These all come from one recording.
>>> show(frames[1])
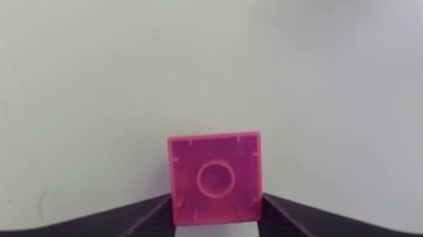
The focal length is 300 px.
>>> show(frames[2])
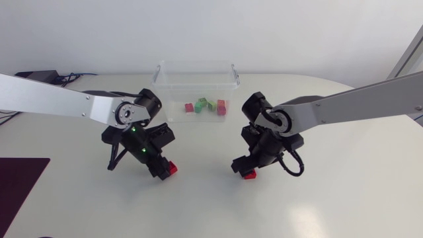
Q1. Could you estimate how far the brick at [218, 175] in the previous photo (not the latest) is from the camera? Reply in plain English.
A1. The camera is separated from the brick at [218, 175] in the previous photo (not the latest) by 10.5 cm.

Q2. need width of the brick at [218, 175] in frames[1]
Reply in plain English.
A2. From the image, the width of the brick at [218, 175] in frames[1] is estimated at 3.3 cm.

